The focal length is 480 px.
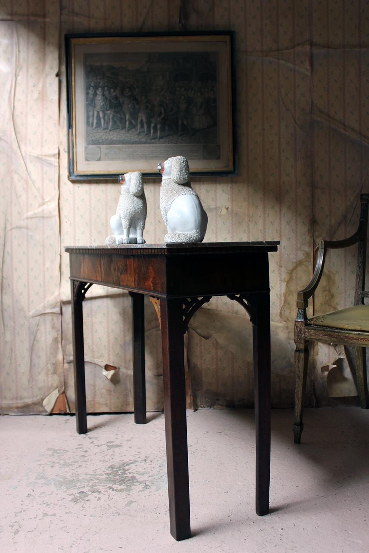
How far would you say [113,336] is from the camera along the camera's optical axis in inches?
113

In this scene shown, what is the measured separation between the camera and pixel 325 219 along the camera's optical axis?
2.82 m

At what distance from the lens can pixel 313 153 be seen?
9.19ft

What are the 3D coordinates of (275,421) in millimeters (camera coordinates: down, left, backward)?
(812, -508, -2662)

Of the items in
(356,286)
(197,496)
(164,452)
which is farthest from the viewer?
(356,286)

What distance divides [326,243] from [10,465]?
6.18ft

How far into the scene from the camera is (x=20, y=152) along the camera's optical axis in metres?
2.81

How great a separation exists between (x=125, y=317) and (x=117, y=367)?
1.00 feet

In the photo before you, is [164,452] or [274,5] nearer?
[164,452]

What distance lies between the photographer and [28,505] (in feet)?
5.99

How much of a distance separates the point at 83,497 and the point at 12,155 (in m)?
1.94

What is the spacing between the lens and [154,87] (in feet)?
9.02

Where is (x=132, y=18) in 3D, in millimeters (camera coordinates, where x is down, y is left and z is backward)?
(-1487, 299, -2744)

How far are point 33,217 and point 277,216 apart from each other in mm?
1449

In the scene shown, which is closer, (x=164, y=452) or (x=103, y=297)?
(x=164, y=452)

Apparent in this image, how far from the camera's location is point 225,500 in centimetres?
184

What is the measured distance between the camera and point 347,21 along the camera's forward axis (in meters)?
2.75

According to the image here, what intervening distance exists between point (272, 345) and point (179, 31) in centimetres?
191

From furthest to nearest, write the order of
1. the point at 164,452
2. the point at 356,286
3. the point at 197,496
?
the point at 356,286
the point at 164,452
the point at 197,496

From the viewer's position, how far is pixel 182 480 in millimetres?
1551

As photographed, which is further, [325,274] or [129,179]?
[325,274]

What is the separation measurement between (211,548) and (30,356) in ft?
5.69

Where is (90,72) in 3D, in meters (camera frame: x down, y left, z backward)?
(-1.18, 0.54, -2.75)
